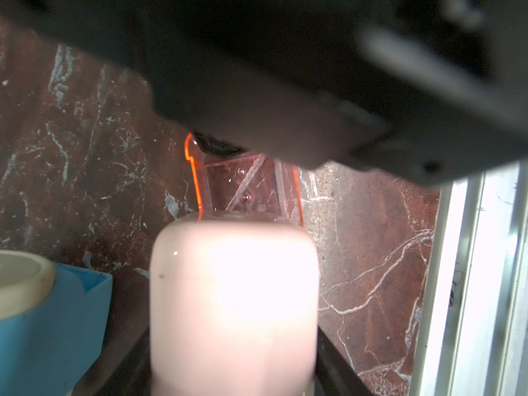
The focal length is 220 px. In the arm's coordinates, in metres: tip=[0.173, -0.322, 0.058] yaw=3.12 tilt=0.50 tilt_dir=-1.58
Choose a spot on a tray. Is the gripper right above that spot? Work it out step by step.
Tray: at (247, 188)
Where the gripper would land: (232, 282)
Error right in the picture ≈ 0.011 m
Error up in the picture ≈ 0.056 m
Picture right, in the arm's axes = (cos(yaw), sin(yaw)) = (cos(3.12), sin(3.12)) = (-1.000, 0.022)
Picture up, in the arm's axes = (-sin(yaw), cos(yaw)) = (-0.022, -1.000)
Move = error right × picture right + error up × picture up = 0.011 × (-1.000, 0.022) + 0.056 × (-0.022, -1.000) = (-0.012, -0.056) m
Goal = tip + move = (0.173, -0.322) + (-0.012, -0.056) = (0.161, -0.378) m
Length of the move = √((-0.012)² + (-0.056)²) = 0.057 m
Lined up (within 0.02 m)? 0.057 ≥ 0.02, so no
